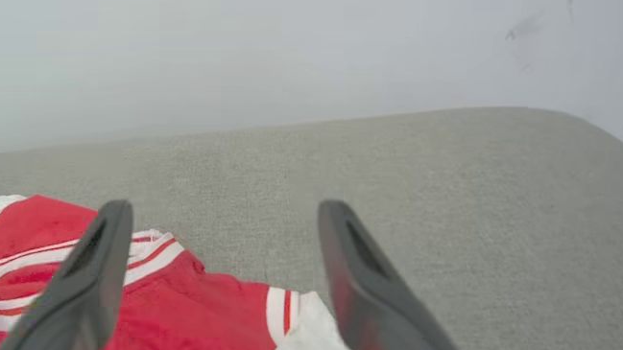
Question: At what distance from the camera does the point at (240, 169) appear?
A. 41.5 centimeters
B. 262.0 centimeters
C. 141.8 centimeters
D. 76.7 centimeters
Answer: A

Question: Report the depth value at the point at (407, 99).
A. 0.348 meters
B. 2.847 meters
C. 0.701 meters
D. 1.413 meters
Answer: C

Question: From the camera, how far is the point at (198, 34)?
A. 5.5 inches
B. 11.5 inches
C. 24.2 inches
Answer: C

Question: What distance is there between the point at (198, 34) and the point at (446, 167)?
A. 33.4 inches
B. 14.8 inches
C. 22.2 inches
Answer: B

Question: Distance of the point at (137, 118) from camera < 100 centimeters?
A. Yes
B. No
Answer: A

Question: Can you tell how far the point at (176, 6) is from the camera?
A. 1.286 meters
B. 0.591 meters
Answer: B

